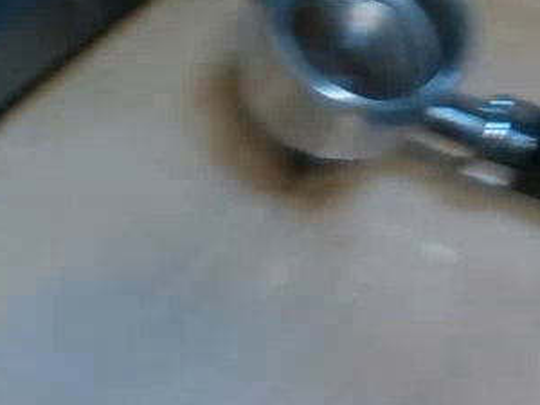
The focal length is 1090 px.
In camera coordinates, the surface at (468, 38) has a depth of 31.7 cm.
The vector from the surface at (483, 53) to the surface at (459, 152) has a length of 6.5 cm.
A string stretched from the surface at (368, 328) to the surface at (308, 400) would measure 3.0 cm.
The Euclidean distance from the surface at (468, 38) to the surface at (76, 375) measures 14.8 cm.
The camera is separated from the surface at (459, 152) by 33.9 cm.
